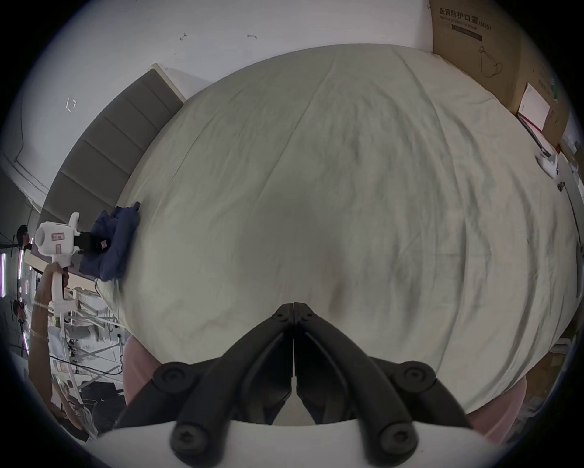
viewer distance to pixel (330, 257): 14.8 centimeters
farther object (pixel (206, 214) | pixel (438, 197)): pixel (206, 214)
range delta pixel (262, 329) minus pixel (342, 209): -8.8 centimeters
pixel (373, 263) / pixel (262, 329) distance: 10.4 centimeters
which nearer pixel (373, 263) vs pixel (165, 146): pixel (373, 263)
